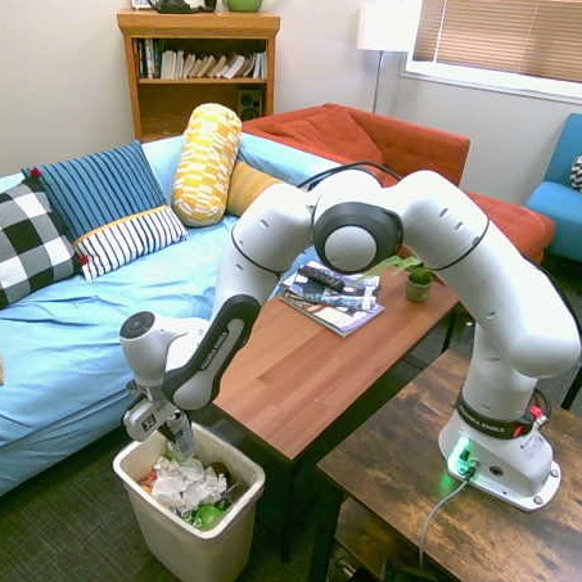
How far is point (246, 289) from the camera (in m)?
0.804
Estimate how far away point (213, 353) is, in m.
0.838
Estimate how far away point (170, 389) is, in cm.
87.8
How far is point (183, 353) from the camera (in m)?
0.894
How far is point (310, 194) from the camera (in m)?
0.770
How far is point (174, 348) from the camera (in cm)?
91.9
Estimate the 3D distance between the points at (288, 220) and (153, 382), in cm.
41.8
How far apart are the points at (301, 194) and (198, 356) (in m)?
0.310
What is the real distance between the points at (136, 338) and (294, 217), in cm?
35.5
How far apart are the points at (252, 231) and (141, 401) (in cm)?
43.0
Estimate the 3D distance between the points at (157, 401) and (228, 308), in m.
0.304
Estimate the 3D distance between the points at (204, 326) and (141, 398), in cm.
19.7
